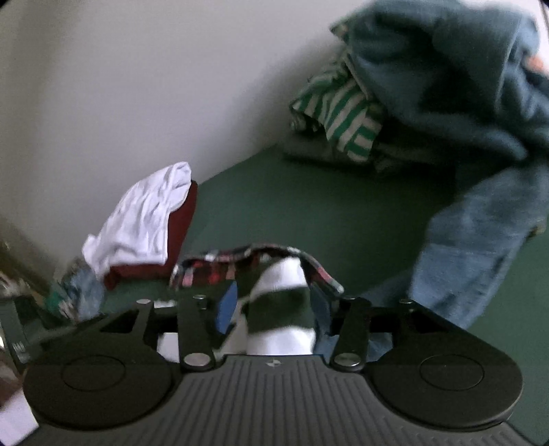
<question>Tell me the distance from the viewpoint to the surface at <394, 297>.</question>
<answer>142 mm</answer>
<question>What's the distance from my viewpoint to the surface at <359, 231>?</question>
<answer>217 mm</answer>
<question>Say whether the surface at <269, 146> sits closer to the lens than the surface at <444, 279> does.</question>
<answer>no</answer>
<question>Looking from the camera, how much further away is the surface at <194, 150> than the surface at <408, 130>?</question>
<answer>265 mm</answer>
<question>What's the depth of the surface at <160, 412> in this frame?</question>
<answer>34 mm</answer>
<question>Measure the surface at <269, 146> to the surface at <394, 297>, straight line.</question>
<answer>351 mm</answer>
<question>Tell me the distance between the surface at <359, 231> and the surface at <408, 130>.</question>
<answer>102 mm</answer>
